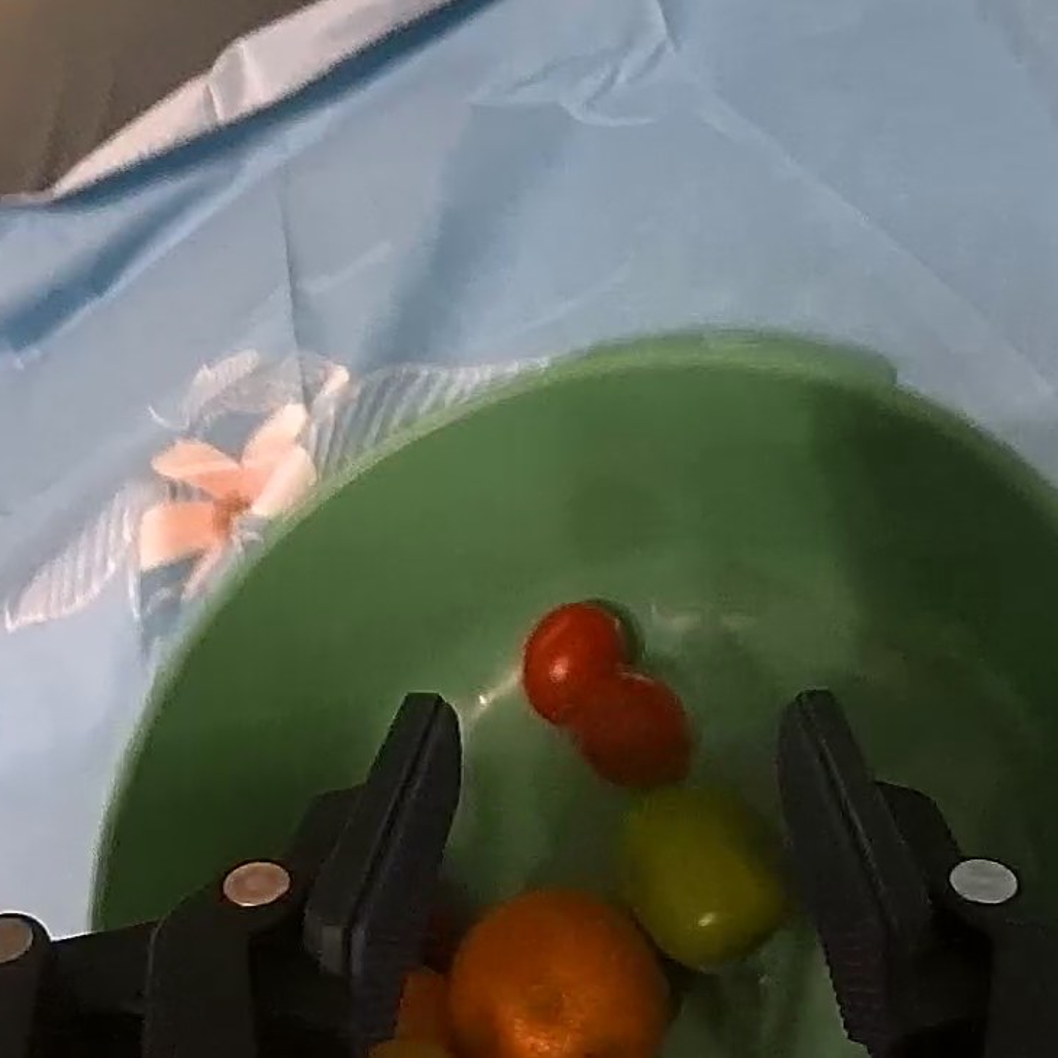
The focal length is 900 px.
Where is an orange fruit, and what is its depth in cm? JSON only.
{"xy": [554, 990], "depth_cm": 14.5}
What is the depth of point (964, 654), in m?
0.178
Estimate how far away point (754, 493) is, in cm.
19.0
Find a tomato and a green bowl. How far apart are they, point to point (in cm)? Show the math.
Tomato: pixel (577, 644), depth ≈ 21.0 cm
Green bowl: pixel (787, 519), depth ≈ 19.0 cm
Gap across the image ≈ 5.5 cm
Depth gap = 21.0 − 19.0 = 2.0 cm
Distance = √(gap across the image² + depth gap²) = √(5.5² + 2.0²) = 5.9 cm
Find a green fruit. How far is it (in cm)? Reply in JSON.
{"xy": [699, 867], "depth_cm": 16.0}
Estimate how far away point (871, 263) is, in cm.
28.2
